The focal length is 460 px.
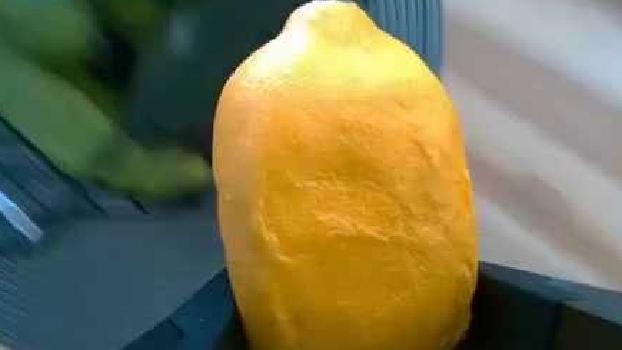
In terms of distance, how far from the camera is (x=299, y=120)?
0.075 metres

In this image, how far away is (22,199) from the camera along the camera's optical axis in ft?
0.881

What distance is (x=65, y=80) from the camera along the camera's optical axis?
0.623ft

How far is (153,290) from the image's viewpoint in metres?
0.246

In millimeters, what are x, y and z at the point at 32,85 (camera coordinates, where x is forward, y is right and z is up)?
(191, -117, 38)

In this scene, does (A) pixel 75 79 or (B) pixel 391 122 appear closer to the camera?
(B) pixel 391 122

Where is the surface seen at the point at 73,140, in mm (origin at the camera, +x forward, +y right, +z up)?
(185, -96, 14)

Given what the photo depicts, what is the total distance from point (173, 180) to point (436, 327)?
0.149m

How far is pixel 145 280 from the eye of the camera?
24.7 cm

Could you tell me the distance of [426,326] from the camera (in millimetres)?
77

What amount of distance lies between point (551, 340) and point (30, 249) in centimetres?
27.9

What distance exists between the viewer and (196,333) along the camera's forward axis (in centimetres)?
6.6

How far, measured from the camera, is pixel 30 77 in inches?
7.56

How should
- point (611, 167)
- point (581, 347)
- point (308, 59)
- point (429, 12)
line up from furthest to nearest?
point (429, 12), point (611, 167), point (308, 59), point (581, 347)

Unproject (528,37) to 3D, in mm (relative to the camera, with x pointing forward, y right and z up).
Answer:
(247, 113, 71)

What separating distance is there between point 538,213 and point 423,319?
177mm

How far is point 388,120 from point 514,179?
0.589 ft

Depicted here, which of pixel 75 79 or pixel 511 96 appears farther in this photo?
pixel 511 96

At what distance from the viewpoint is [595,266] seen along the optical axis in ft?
0.728

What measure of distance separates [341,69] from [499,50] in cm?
19.9

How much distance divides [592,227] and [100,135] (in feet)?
0.750

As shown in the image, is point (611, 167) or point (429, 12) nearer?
point (611, 167)

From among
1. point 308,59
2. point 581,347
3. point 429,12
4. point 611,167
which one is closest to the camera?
point 581,347
